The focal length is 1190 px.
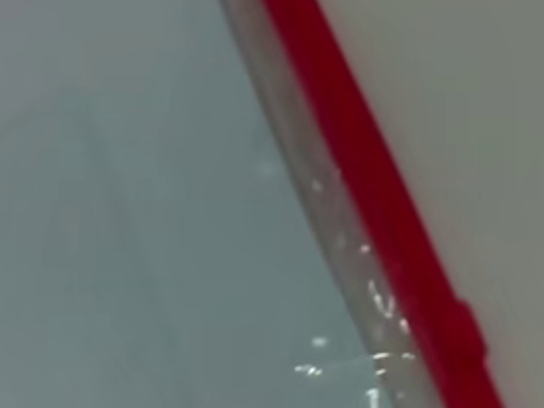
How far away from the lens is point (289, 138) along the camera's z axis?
245 mm

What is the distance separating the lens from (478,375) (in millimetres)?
217

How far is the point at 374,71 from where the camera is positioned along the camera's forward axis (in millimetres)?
243

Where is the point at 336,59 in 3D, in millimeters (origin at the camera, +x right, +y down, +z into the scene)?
(13, -29, 247)

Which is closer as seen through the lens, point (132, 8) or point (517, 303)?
point (517, 303)

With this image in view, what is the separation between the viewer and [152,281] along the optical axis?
0.245m

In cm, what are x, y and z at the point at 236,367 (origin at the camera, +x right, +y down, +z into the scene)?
(-0.7, 3.2, 23.3)

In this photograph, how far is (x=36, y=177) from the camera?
26.3cm

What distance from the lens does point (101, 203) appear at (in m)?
0.255

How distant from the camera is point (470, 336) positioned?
21.9cm

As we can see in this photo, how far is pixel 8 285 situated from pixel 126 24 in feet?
0.208

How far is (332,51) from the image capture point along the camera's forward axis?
0.247m

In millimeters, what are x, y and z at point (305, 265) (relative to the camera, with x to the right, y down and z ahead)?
(7, 12, 235)

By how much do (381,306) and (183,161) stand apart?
0.054 meters

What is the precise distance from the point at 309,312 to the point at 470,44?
0.198ft

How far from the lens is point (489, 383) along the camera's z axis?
0.216 meters

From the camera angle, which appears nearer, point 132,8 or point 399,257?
point 399,257

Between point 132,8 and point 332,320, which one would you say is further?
point 132,8

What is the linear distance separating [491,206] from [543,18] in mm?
38

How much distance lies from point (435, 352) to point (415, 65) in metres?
0.058

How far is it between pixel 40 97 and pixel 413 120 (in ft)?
0.282
